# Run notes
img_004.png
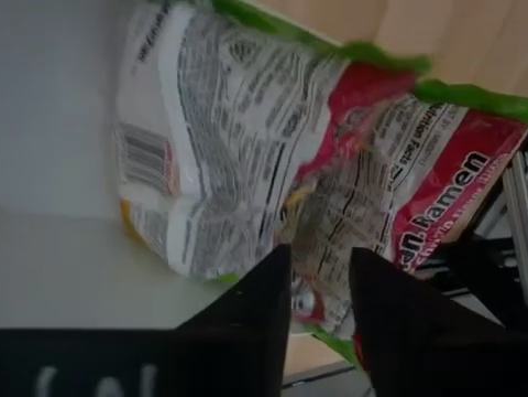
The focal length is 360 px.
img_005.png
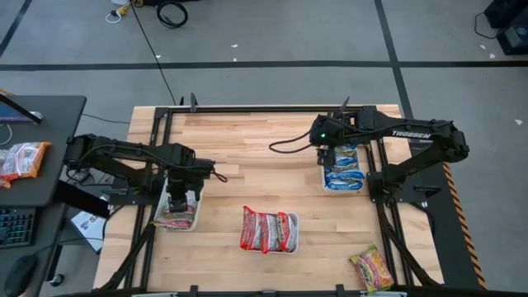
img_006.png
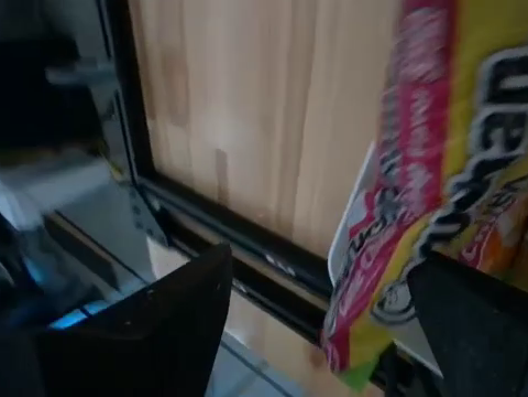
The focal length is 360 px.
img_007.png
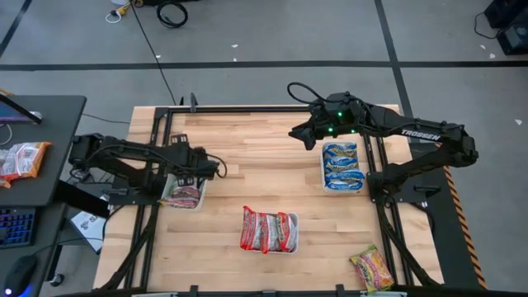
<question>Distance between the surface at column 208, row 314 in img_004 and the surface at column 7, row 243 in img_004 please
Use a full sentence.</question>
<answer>The Euclidean distance from the surface at column 208, row 314 in img_004 to the surface at column 7, row 243 in img_004 measures 16.7 cm.</answer>
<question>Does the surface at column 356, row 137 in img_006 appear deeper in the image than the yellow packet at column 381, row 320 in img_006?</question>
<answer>Yes</answer>
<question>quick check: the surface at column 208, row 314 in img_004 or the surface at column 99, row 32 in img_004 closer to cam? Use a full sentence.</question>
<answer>Between the surface at column 208, row 314 in img_004 and the surface at column 99, row 32 in img_004, the lens is nearest to the surface at column 208, row 314 in img_004.</answer>
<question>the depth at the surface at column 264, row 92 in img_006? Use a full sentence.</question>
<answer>The surface at column 264, row 92 in img_006 appears at a camera distance of 23.9 cm.</answer>
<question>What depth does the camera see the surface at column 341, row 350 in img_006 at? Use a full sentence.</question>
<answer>The distance from the camera to the surface at column 341, row 350 in img_006 is 11.4 cm.</answer>
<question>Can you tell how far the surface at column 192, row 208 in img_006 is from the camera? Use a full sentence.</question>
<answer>The picture puts the surface at column 192, row 208 in img_006 at a depth of 33.3 cm.</answer>
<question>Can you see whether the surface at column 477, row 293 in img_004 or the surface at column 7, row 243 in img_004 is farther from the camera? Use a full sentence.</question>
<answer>Of the two, the surface at column 477, row 293 in img_004 and the surface at column 7, row 243 in img_004, the farther is the surface at column 477, row 293 in img_004.</answer>
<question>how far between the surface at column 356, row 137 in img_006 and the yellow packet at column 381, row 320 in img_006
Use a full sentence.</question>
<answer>distance from the surface at column 356, row 137 in img_006 to the yellow packet at column 381, row 320 in img_006 is roughly 12.5 cm</answer>
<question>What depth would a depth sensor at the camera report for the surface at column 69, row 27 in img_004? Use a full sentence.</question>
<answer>The estimated depth of the surface at column 69, row 27 in img_004 from the camera is 14.3 cm.</answer>
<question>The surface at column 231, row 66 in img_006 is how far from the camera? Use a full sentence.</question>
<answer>The surface at column 231, row 66 in img_006 appears at a camera distance of 24.8 cm.</answer>
